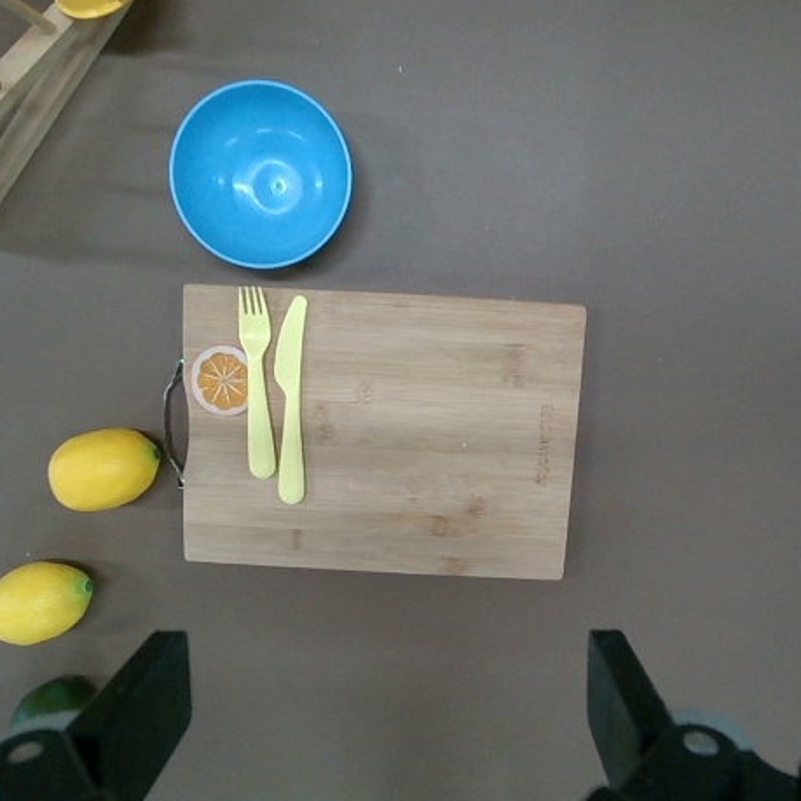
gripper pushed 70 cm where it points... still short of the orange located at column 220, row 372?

no

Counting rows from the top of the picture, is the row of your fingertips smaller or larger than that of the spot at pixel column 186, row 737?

smaller

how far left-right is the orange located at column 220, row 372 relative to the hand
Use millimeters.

left: 165 mm

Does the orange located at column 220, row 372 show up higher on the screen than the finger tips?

yes

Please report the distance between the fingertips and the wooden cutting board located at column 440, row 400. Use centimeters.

40.3 cm

